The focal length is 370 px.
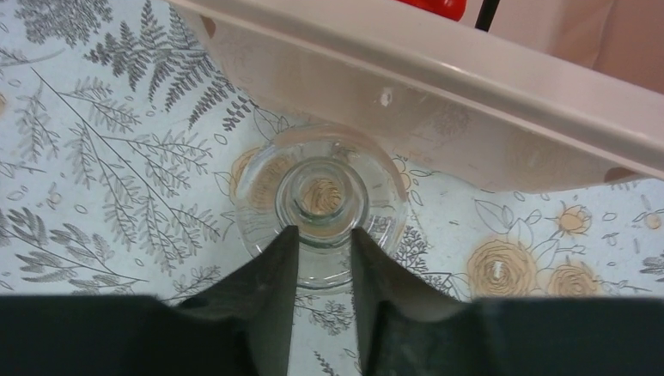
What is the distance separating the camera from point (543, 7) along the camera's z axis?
9.56 inches

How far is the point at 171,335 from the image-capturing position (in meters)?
0.043

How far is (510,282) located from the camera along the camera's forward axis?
211 millimetres

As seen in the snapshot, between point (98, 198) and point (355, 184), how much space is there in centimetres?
14.9

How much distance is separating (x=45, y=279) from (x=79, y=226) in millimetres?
34

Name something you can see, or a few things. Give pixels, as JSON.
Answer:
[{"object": "clear round glass flask", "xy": [324, 195]}]

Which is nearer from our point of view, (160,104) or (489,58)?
(489,58)

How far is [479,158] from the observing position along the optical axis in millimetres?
160

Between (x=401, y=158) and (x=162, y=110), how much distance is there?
5.77 inches

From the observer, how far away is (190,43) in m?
0.231

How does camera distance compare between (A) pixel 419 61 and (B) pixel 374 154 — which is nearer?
(A) pixel 419 61

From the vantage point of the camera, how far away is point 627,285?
0.700ft

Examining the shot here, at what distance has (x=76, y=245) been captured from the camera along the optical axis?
0.680 ft

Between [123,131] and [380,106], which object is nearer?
[380,106]

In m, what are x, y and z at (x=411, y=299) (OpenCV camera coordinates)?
(0.016, 0.023, 0.077)

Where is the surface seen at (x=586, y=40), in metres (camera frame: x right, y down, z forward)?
(0.140, -0.081, 0.205)

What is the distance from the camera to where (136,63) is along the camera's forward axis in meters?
0.227

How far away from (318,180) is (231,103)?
0.072 metres
